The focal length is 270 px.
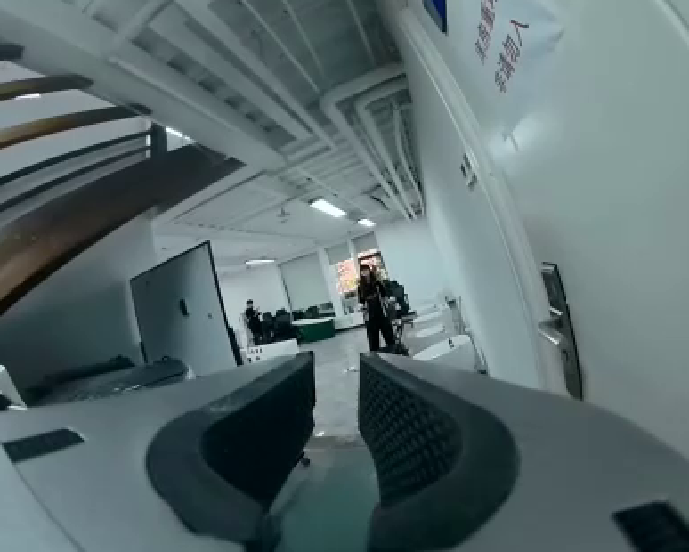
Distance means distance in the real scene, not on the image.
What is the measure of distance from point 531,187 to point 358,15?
137.2 centimetres

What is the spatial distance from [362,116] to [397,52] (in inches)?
20.20

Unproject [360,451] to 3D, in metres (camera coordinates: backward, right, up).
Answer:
(-1.901, 0.127, -1.314)

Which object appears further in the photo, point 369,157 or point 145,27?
point 369,157

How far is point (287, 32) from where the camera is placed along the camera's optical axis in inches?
41.95

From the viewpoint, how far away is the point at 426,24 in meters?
0.550

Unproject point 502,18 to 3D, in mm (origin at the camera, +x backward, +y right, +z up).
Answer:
(-250, 242, 359)

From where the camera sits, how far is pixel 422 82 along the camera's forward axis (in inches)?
36.96

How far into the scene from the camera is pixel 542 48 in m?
0.221

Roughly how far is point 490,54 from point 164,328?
7.990 ft

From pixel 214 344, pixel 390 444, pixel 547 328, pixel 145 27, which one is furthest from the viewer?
pixel 214 344

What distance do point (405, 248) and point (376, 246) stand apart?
20.21 inches

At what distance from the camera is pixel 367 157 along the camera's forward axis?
227.1 centimetres

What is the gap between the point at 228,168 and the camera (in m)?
2.034

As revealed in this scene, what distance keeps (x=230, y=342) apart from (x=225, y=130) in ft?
4.486

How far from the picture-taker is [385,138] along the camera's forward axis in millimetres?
2019

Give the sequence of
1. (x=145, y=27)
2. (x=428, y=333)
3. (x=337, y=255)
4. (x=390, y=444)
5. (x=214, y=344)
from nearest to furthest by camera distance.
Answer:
(x=390, y=444)
(x=145, y=27)
(x=214, y=344)
(x=428, y=333)
(x=337, y=255)

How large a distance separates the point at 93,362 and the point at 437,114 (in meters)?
2.854

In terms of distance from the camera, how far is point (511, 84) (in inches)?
13.37

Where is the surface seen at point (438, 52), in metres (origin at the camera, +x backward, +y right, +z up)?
(-0.594, 0.289, 0.634)

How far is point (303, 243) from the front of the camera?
4.806m

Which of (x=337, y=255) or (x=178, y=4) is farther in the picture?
(x=337, y=255)

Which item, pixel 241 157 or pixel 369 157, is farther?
pixel 369 157
